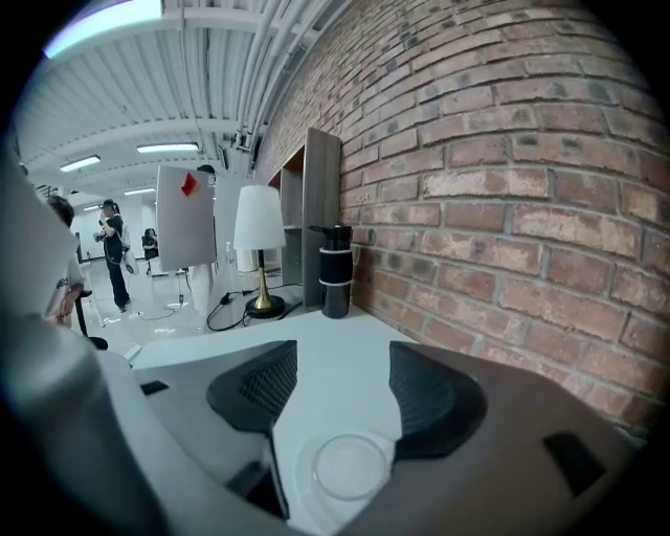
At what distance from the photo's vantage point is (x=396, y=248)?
369 mm

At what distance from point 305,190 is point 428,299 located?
45.0 cm

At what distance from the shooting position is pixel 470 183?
0.212 metres

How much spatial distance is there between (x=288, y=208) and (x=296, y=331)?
1.753 ft

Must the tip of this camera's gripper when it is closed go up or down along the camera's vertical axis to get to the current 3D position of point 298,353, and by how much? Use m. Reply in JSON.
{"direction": "down", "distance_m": 0.127}

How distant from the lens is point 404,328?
1.190 feet

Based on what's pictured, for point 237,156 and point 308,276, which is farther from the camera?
point 237,156

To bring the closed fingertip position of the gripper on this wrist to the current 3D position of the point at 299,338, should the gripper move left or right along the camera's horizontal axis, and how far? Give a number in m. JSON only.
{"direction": "left", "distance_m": 0.082}

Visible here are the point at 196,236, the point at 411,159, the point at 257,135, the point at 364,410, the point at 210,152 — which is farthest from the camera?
the point at 210,152

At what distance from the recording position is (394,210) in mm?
361

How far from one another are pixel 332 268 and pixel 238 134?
312.0 cm

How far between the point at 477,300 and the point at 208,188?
1.858 meters

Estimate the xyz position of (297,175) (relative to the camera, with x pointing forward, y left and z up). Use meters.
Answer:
(0.661, 0.186, 0.421)

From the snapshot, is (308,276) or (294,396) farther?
(308,276)

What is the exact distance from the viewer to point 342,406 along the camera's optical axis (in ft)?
0.624

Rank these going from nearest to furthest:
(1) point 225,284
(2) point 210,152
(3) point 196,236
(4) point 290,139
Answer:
1. (1) point 225,284
2. (4) point 290,139
3. (3) point 196,236
4. (2) point 210,152

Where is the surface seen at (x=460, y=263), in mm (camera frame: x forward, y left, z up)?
(249, -224, 6)

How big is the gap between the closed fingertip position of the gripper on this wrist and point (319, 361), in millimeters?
221

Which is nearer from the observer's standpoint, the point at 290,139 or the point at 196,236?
the point at 290,139

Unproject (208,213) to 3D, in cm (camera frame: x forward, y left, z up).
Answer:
(118.3, 119.3, 49.2)

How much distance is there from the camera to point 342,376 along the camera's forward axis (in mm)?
248

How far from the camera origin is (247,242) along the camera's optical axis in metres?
0.383

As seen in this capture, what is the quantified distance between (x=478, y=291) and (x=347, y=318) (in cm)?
32.6

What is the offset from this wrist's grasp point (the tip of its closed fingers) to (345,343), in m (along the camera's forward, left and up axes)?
(0.229, -0.025, -0.122)

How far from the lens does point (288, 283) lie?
29.22 inches

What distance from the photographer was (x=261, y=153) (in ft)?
7.381

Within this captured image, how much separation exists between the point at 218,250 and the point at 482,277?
5.809ft
